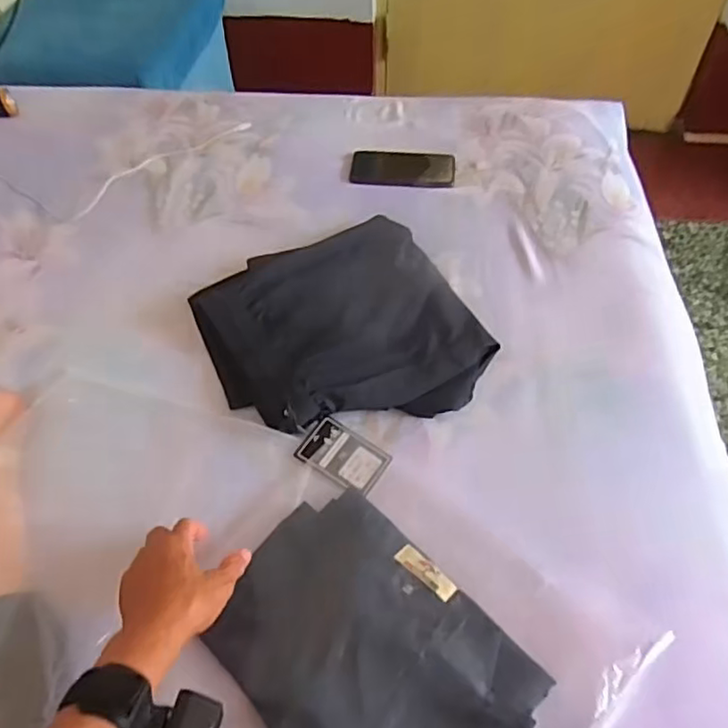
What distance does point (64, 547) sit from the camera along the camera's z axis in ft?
1.857

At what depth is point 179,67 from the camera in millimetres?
1358

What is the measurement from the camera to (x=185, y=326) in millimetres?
744

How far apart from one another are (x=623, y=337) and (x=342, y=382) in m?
0.331

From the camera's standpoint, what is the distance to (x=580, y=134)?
37.83 inches

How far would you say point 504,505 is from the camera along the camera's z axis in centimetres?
60.8

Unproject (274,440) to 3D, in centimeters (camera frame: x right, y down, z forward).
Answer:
(-9.4, 8.0, 65.2)

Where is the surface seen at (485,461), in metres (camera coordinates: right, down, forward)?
(0.125, 0.100, 0.640)

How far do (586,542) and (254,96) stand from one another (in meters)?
0.867

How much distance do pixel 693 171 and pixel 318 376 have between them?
160.4 centimetres

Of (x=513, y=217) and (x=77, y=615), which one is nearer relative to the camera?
(x=77, y=615)

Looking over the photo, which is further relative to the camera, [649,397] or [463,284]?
[463,284]

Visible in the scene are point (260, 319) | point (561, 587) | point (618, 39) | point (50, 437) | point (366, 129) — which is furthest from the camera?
point (618, 39)

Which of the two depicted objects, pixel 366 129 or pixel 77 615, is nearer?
pixel 77 615

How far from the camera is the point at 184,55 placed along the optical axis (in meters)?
1.377

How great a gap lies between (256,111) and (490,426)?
0.655 meters

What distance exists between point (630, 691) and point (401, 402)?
1.081 feet

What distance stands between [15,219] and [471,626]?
0.789m

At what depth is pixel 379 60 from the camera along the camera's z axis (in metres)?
1.722

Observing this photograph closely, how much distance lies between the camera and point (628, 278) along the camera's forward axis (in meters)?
0.786

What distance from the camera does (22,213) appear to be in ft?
2.856

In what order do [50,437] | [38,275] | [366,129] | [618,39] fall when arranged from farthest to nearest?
[618,39]
[366,129]
[38,275]
[50,437]

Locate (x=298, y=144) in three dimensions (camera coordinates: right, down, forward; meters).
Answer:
(-0.101, -0.336, 0.954)
